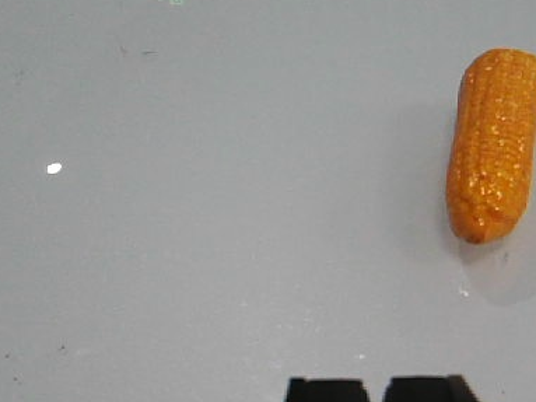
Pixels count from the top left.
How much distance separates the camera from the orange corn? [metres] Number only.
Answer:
0.338
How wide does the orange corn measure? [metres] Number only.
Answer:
0.036
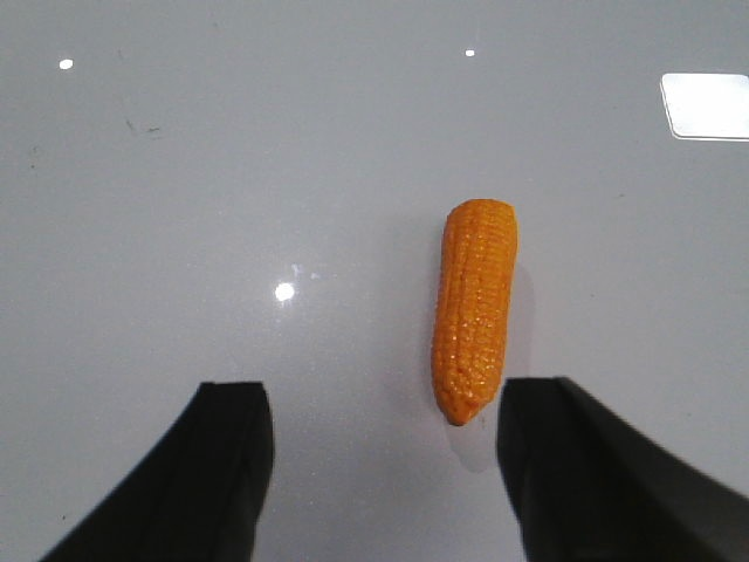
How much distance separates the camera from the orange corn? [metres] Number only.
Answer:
0.328
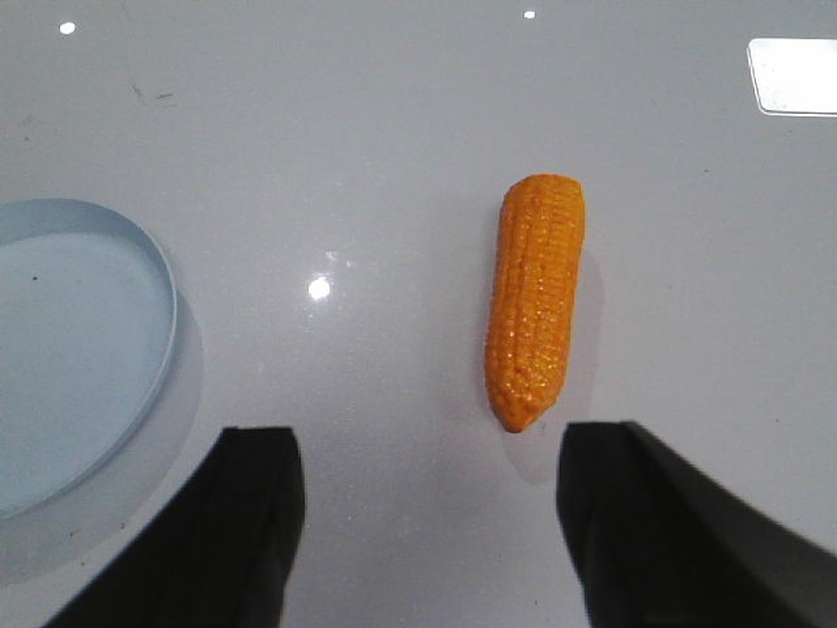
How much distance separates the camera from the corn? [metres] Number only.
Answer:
0.319
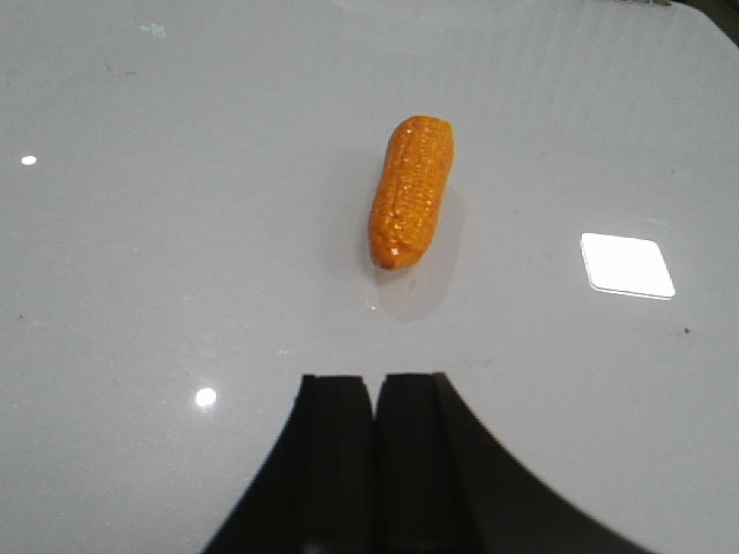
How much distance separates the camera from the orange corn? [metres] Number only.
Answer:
0.343
